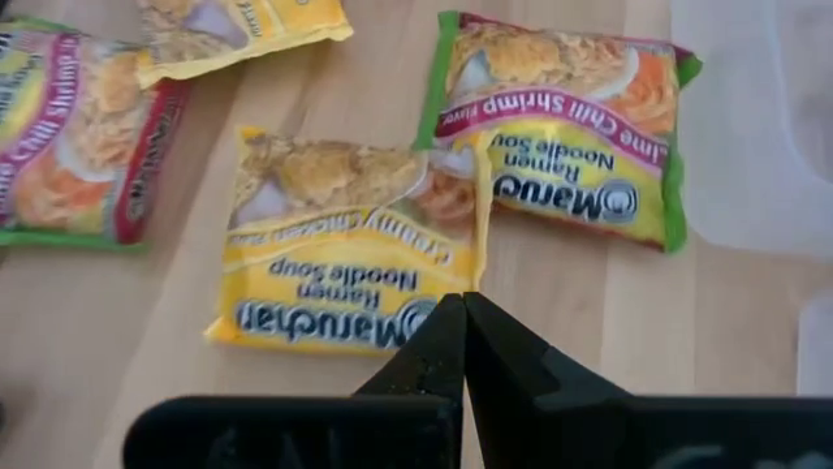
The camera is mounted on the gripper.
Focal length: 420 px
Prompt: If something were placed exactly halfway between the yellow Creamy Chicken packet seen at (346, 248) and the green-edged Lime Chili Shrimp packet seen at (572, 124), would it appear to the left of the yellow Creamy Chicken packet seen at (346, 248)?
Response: no

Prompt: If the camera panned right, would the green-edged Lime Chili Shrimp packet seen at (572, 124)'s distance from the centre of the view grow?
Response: no

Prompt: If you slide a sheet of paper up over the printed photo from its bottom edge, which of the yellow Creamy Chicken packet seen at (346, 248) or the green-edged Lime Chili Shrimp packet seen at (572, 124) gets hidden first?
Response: the yellow Creamy Chicken packet

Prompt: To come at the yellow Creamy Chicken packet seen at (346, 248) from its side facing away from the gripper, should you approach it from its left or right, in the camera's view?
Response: left

